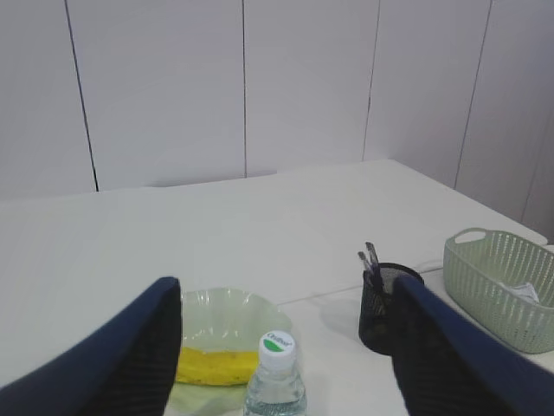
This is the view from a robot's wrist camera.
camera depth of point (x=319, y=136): 1305 mm
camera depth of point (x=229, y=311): 641 mm
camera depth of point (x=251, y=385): 394 mm
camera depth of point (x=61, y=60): 979 mm
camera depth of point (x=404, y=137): 1430 mm
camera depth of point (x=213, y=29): 1063 mm
